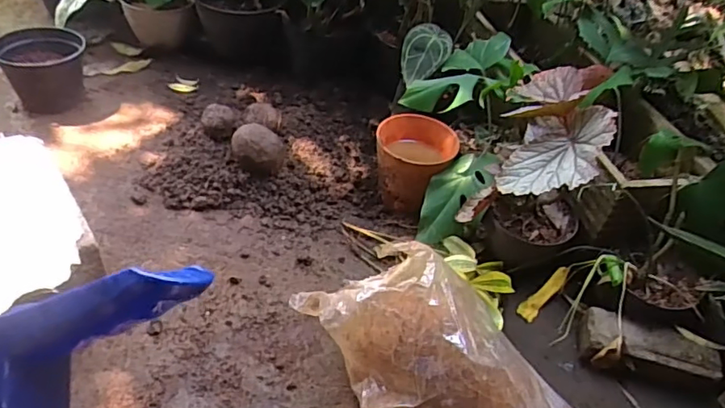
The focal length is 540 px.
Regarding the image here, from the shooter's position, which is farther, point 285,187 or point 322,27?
point 322,27

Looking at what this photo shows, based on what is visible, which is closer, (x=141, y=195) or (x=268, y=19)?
(x=141, y=195)

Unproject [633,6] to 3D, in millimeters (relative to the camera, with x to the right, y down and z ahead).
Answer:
(1208, -884, 2420)

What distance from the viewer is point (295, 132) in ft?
3.825

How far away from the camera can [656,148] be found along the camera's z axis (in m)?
0.939

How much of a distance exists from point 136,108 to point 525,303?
0.958 m

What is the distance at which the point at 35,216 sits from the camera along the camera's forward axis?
0.846 m

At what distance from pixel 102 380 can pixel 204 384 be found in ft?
0.457

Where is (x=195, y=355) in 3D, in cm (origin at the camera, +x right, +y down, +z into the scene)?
(-24.4, 22.3, 79.6)

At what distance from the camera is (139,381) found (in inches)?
29.76

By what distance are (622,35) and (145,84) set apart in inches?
43.27

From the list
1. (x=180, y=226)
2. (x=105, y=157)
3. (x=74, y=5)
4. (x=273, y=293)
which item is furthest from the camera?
(x=74, y=5)

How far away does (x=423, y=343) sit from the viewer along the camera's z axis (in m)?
0.630

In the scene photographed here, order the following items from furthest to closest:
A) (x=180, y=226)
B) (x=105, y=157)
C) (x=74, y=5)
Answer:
(x=74, y=5)
(x=105, y=157)
(x=180, y=226)

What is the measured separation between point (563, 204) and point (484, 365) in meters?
0.457

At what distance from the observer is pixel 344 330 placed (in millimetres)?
683

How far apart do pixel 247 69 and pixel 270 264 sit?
27.32 inches

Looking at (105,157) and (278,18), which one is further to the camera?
(278,18)

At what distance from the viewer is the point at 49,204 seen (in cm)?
86.4

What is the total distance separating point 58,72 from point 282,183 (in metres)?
0.570

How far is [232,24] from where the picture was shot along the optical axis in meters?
1.396

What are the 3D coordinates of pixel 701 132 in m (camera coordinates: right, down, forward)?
(1.453, -0.307, 2.329)

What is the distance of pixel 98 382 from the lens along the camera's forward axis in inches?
29.49
